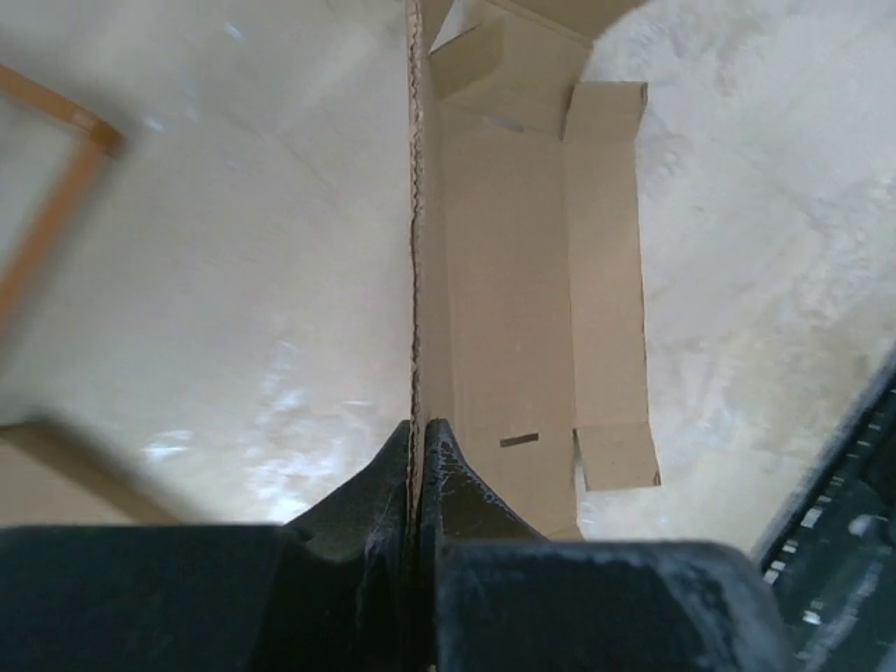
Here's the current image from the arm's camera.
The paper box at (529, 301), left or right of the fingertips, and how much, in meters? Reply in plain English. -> Measured sideways from the fingers, the position of the paper box at (529, 301) is 0.053 m right.
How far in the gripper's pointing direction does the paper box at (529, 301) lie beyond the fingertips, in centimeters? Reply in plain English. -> Ignoring sideways offset, the paper box at (529, 301) is ahead of the fingertips along the gripper's pointing direction by 15.0 cm.
